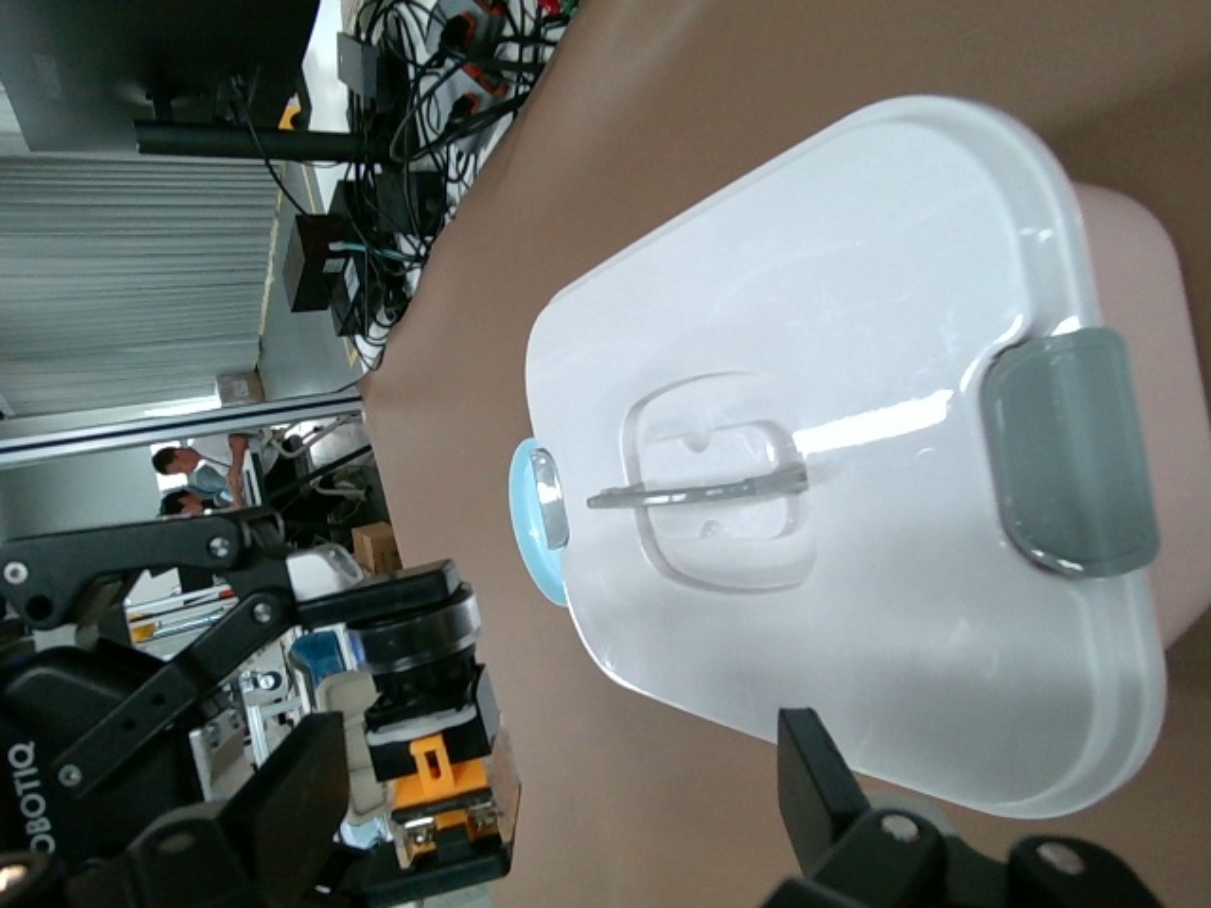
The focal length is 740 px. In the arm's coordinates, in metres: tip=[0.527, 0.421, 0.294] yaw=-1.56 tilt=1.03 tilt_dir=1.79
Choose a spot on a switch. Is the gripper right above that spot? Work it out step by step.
Switch: at (434, 767)
Where the gripper would land: (942, 572)
Error right in the picture ≈ -0.077 m
Error up in the picture ≈ -0.062 m
Picture right, in the arm's axes = (cos(yaw), sin(yaw)) = (cos(-1.56), sin(-1.56)) = (0.011, -1.000)
Picture up, in the arm's axes = (-sin(yaw), cos(yaw)) = (1.000, 0.011)
Move = error right × picture right + error up × picture up = -0.077 × (0.011, -1.000) + (-0.062) × (1.000, 0.011) = (-0.063, 0.076) m
New position = tip + move = (0.527, 0.421) + (-0.063, 0.076) = (0.464, 0.497) m
Distance to move = √((-0.063)² + 0.076²) = 0.099 m
Lined up (within 0.02 m)? 0.099 ≥ 0.02, so no
